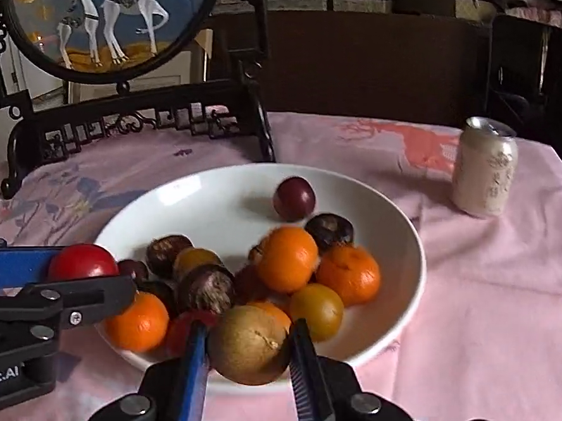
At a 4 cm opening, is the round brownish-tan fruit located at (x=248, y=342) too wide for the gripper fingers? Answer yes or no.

No

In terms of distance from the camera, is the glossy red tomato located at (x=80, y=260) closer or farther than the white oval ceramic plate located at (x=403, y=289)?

Closer

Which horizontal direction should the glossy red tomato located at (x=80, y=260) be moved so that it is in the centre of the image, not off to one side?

Right

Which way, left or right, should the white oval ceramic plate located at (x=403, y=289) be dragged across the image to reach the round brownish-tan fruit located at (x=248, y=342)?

Left

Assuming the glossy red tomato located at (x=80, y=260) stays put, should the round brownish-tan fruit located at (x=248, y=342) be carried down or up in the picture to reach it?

Up

